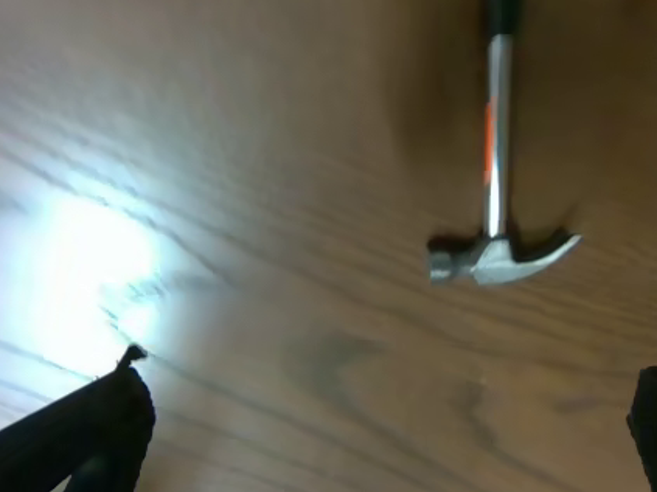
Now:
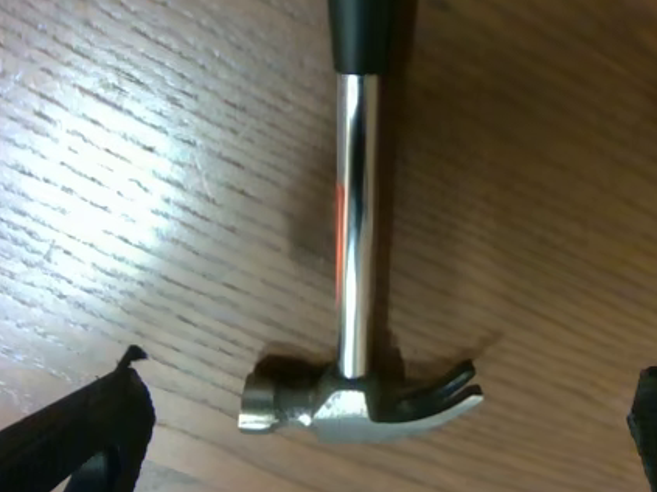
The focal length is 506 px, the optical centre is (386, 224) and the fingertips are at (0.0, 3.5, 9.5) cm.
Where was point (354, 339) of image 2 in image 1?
[498, 208]
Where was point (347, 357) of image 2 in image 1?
[491, 222]
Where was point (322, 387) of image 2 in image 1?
[479, 245]
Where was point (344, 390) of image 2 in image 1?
[495, 242]
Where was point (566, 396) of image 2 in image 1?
[623, 248]
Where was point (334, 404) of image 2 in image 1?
[489, 252]
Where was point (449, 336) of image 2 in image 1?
[549, 209]
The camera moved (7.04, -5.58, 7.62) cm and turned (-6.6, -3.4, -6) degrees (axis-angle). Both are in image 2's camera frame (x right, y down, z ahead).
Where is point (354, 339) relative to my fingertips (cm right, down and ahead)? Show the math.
Match in image 1: (498, 208)
Lens distortion: small
Without the rotation = (498, 208) rotated by (6.6, 3.4, 6) degrees = (535, 162)
Disparity in x = 535 − 354 = 181 px
Pixels from centre = 535 − 386 = 149 px
Depth = (focal length × move right − pixels from centre × move ahead) / disparity = (506 × 7.04 − 149 × 7.62) / 181 = (3562.24 − 1135.38) / 181 = 2426.86 / 181 = 13.4 cm
Right of the camera = (x − centre x) × depth / focal length = (354 − 386) × 13.4 / 506 = -0.8 cm
Down from the camera = (y − centre y) × depth / focal length = (339 − 224) × 13.4 / 506 = 3.0 cm
From the fingertips = (right, down, depth) − fingertips = (-0.8, 3.0, 13.4) − (0.0, 3.5, 9.5) = (-0.8, -0.5, 3.9) cm
If I closed now, would that point be between the fingertips? no
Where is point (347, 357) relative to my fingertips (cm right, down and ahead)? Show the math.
Match in image 1: (491, 222)
Lens distortion: small
Without the rotation = (491, 222) rotated by (6.6, 3.4, 6) degrees = (526, 176)
Disparity in y = 176 − 357 = -181 px
Pixels from centre = 176 − 224 = -48 px
Depth = (focal length × move down − pixels from centre × move ahead) / disparity = (506 × (-5.58) − (-48) × 7.62) / (-181) = (-2823.48 − (-365.76)) / (-181) = -2457.72 / (-181) = 13.6 cm
Right of the camera = (x − centre x) × depth / focal length = (347 − 386) × 13.6 / 506 = -1.0 cm
Down from the camera = (y − centre y) × depth / focal length = (357 − 224) × 13.6 / 506 = 3.6 cm
From the fingertips = (right, down, depth) − fingertips = (-1.0, 3.6, 13.6) − (0.0, 3.5, 9.5) = (-1.0, 0.1, 4.1) cm
If I closed now, would that point be between the fingertips? no
